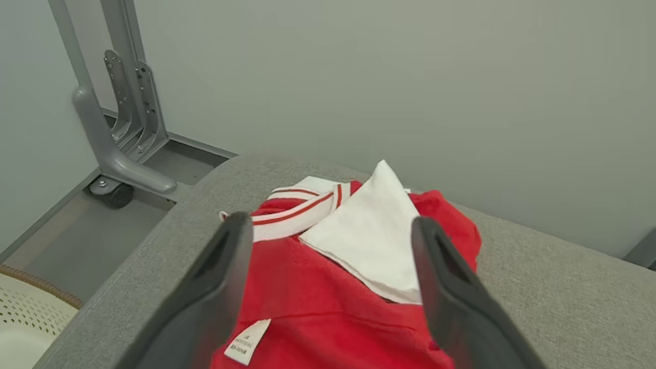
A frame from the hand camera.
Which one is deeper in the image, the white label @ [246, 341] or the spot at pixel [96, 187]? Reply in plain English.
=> The spot at pixel [96, 187] is further.
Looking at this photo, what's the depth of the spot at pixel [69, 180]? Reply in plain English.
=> 25.9 inches or so.
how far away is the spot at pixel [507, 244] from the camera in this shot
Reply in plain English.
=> Maybe 14.4 inches.
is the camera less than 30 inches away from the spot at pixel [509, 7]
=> yes
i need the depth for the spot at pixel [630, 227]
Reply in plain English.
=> Looks like 25.6 inches.
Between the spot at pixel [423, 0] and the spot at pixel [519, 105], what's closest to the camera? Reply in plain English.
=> It's the spot at pixel [423, 0].
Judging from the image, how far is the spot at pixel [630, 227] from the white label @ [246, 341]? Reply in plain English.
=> Roughly 26.6 inches.
